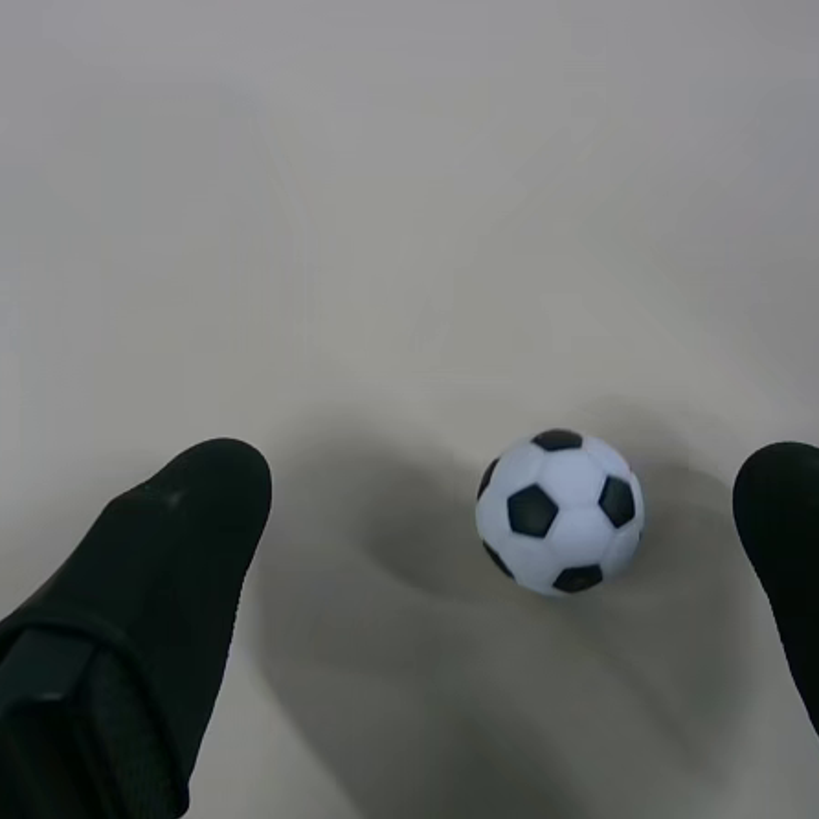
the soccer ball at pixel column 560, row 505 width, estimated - 0.02m
